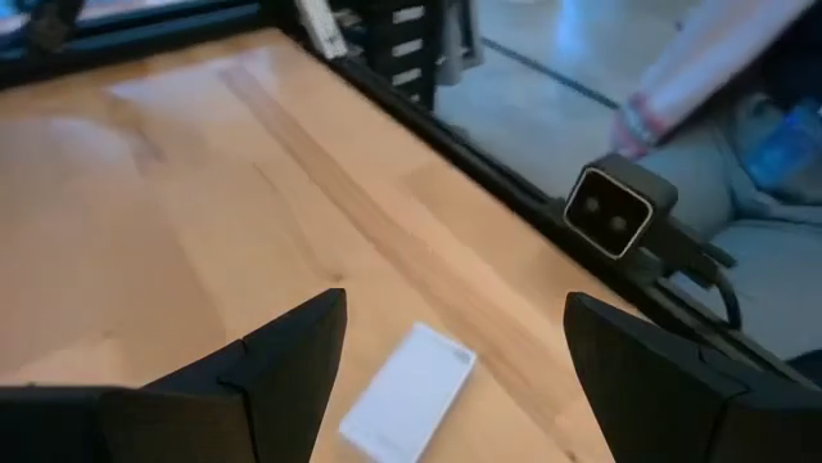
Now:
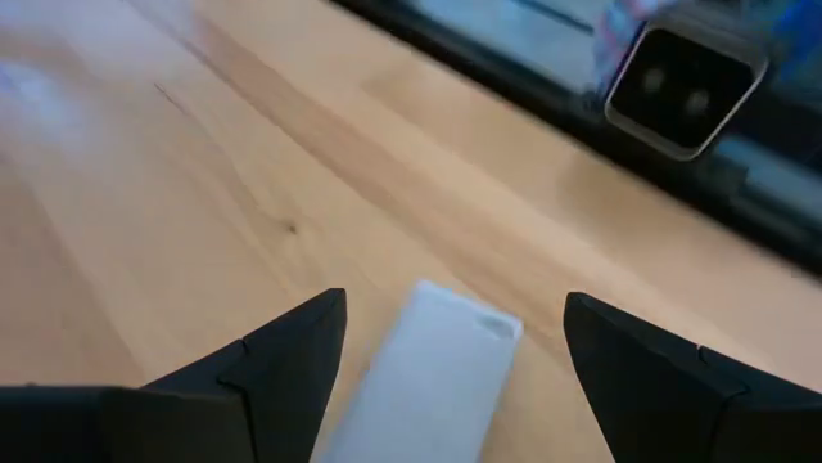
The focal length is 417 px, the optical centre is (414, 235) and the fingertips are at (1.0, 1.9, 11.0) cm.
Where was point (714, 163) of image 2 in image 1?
[637, 265]
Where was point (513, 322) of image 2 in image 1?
[471, 354]
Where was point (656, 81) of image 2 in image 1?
[593, 206]
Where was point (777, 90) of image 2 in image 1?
[670, 223]
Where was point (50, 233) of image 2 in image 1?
[186, 262]
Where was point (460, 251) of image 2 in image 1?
[448, 305]
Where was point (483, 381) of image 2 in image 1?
[445, 388]
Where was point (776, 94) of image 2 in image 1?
[671, 226]
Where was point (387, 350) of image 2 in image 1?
[385, 370]
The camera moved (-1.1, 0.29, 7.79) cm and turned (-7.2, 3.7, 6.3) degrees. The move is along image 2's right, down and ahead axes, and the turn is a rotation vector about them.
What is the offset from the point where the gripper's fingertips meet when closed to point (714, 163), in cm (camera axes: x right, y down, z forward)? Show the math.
In image 1: (637, 265)
Lens distortion: small
Without the rotation = (637, 265) rotated by (7.2, -3.7, -6.3) degrees = (603, 190)
Disparity in x = 603 - 714 = -111 px
Pixels from centre = 603 - 414 = 189 px
Depth = (focal length * move right - pixels from centre * move ahead) / disparity = (417 * (-1.1) - 189 * 7.79) / (-111) = (-458.7 - 1472.31) / (-111) = -1931.01 / (-111) = 17.4 cm
Right of the camera ≈ 12.7 cm
Down from the camera ≈ -3.0 cm
Offset = (right, down, depth) - fingertips = (12.7, -3.0, 17.4) - (1.0, 1.9, 11.0) = (11.7, -4.9, 6.4) cm
Between the fingers? no
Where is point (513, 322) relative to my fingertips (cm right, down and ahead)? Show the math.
In image 1: (471, 354)
Lens distortion: small
Without the rotation = (471, 354) rotated by (7.2, -3.7, -6.3) degrees = (452, 293)
Disparity in x = 452 - 513 = -61 px
Pixels from centre = 452 - 414 = 38 px
Depth = (focal length * move right - pixels from centre * move ahead) / disparity = (417 * (-1.1) - 38 * 7.79) / (-61) = (-458.7 - 296.02) / (-61) = -754.72 / (-61) = 12.4 cm
Right of the camera = (x - centre x) * depth / focal length = (513 - 414) * 12.4 / 417 = 2.9 cm
Down from the camera = (y - centre y) * depth / focal length = (322 - 235) * 12.4 / 417 = 2.6 cm
Offset = (right, down, depth) - fingertips = (2.9, 2.6, 12.4) - (1.0, 1.9, 11.0) = (1.9, 0.7, 1.4) cm
Between the fingers? maybe
